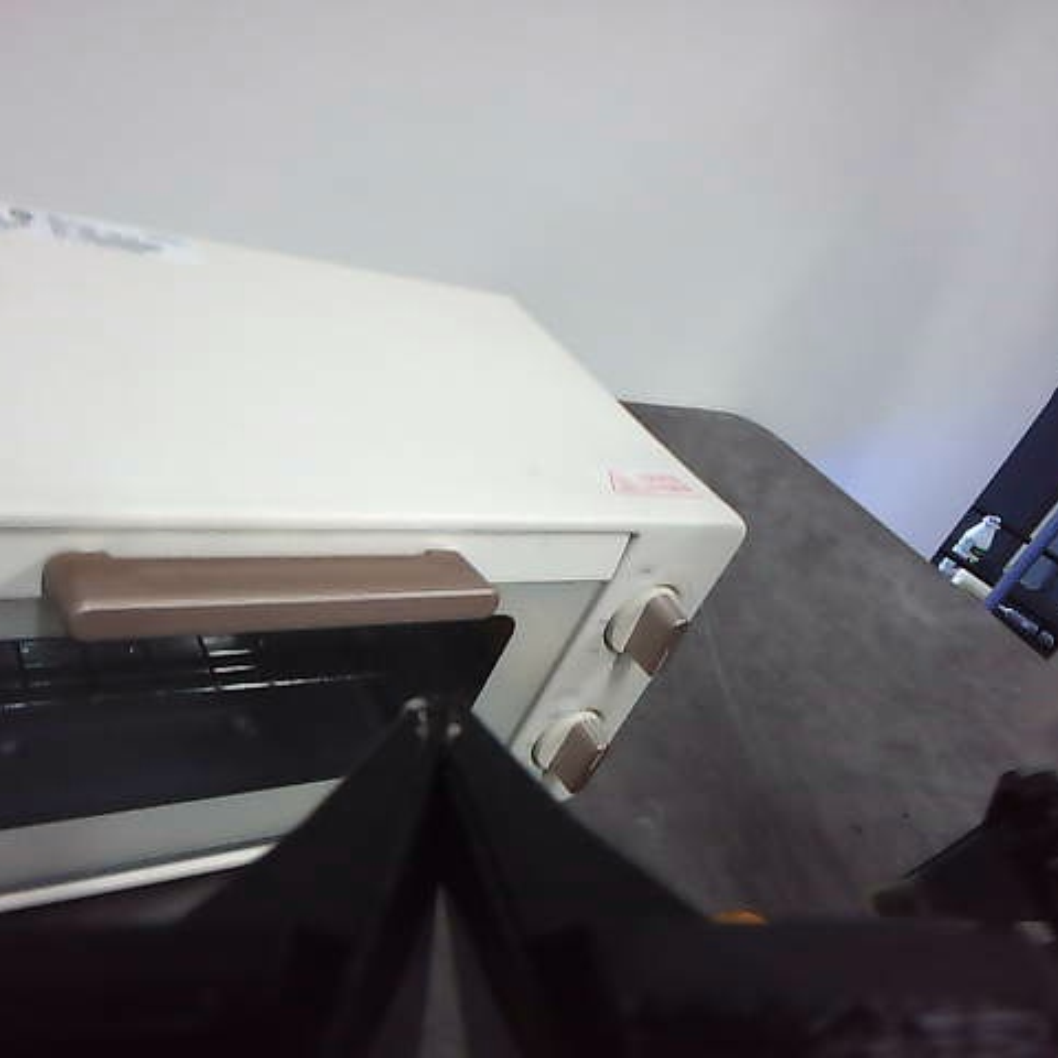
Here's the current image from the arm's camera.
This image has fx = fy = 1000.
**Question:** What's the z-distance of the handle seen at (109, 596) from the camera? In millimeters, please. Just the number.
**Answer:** 249

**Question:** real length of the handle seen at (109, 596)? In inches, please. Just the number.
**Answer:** 5.2

